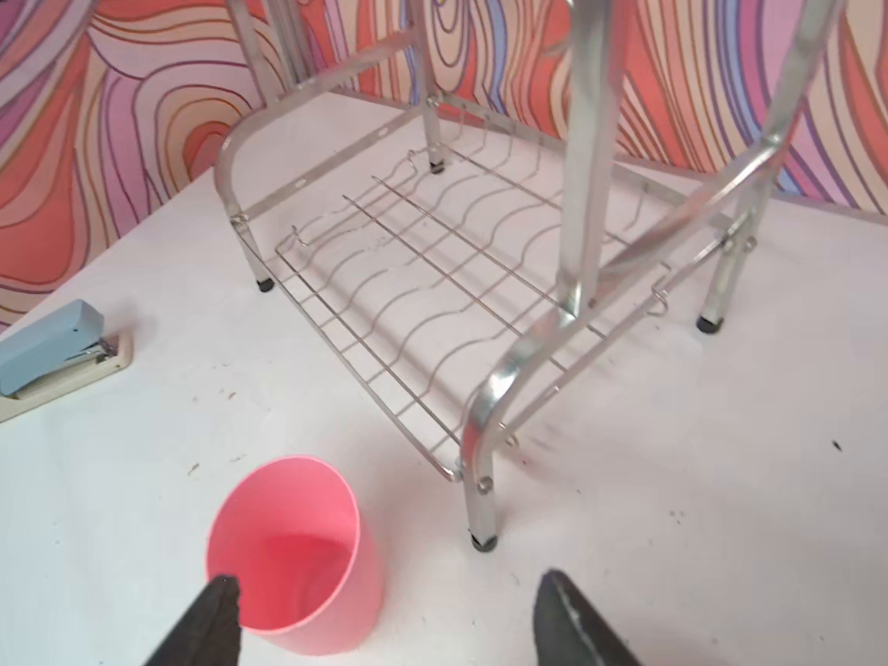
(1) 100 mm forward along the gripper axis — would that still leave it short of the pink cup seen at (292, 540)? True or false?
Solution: true
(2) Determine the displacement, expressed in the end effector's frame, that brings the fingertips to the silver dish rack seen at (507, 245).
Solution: right: 128 mm, down: 83 mm, forward: 396 mm
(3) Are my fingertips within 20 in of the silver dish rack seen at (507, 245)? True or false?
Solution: true
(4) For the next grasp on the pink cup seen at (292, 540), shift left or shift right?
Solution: left
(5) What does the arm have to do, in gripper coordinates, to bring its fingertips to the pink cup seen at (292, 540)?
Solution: left: 49 mm, down: 172 mm, forward: 159 mm
